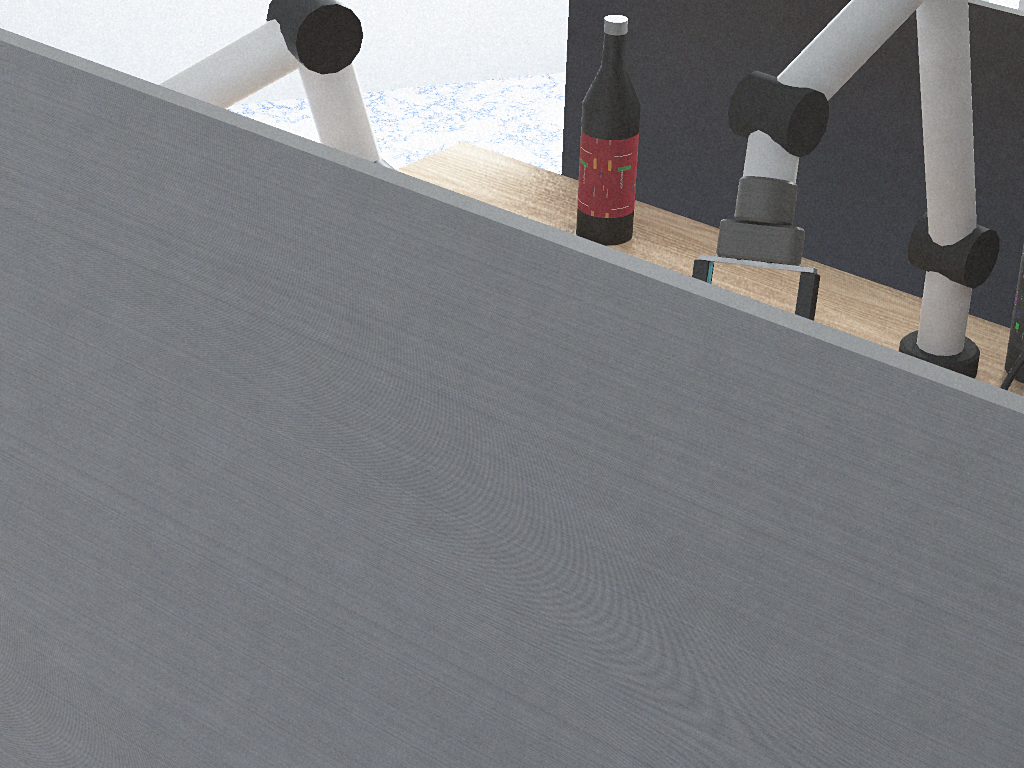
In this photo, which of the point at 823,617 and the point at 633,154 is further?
the point at 633,154

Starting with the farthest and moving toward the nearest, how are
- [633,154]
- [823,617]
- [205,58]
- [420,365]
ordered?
[633,154] > [205,58] > [420,365] > [823,617]

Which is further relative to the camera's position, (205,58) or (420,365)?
(205,58)

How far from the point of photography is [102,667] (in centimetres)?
208.6

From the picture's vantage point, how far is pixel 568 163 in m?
3.429

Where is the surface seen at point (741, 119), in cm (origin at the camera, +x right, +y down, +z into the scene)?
(24.0, -27.7, 227.7)

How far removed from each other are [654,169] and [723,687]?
1846 mm

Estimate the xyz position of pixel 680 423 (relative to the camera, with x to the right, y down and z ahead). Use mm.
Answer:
(116, 27, 1495)

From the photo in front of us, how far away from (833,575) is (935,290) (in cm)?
113.4

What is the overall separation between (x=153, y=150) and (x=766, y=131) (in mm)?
749

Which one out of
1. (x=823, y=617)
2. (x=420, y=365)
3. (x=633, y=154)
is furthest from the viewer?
(x=633, y=154)

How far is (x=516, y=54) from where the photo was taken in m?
6.081

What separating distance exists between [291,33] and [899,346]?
807mm

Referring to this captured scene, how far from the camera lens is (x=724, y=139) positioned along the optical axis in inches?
126.57

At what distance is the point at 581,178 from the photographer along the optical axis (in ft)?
9.416

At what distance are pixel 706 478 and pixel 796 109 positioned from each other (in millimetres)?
832

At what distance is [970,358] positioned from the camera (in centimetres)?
255.8

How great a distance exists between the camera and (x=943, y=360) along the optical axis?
2.550m

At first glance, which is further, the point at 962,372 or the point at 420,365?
the point at 962,372

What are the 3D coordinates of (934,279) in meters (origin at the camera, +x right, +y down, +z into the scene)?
(0.490, -0.121, 2.525)

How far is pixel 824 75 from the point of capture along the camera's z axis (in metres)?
2.256

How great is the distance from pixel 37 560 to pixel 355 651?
1.404 ft

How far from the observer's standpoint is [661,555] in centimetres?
155.1
